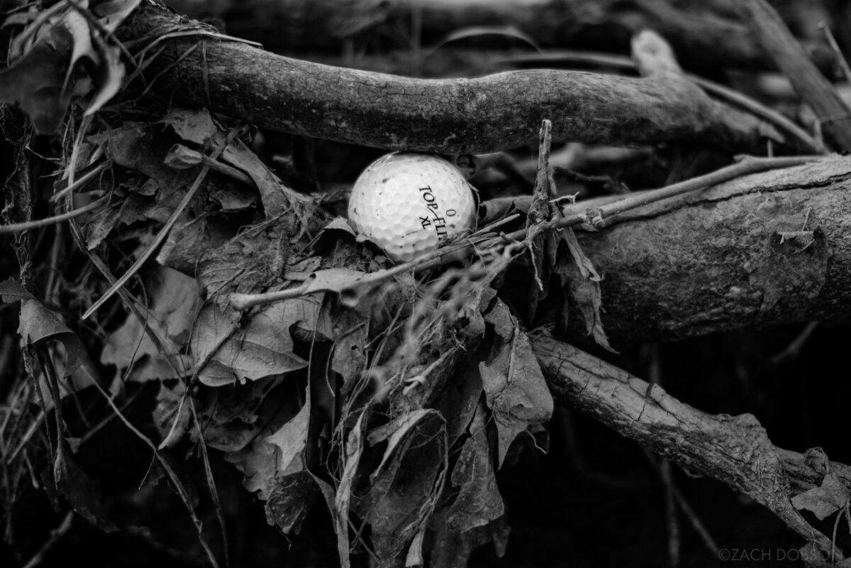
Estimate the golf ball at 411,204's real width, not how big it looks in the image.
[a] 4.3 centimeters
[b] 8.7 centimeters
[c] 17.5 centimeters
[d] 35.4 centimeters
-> [a] 4.3 centimeters
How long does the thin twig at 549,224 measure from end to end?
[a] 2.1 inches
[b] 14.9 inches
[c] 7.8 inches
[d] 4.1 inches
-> [c] 7.8 inches
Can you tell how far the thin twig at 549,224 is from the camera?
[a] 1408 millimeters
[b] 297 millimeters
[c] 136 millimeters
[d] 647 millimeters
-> [b] 297 millimeters
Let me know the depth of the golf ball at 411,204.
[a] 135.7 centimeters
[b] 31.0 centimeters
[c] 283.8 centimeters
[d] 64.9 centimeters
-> [b] 31.0 centimeters
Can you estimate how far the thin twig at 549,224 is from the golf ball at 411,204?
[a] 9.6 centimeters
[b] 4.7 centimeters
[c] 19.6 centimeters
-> [b] 4.7 centimeters
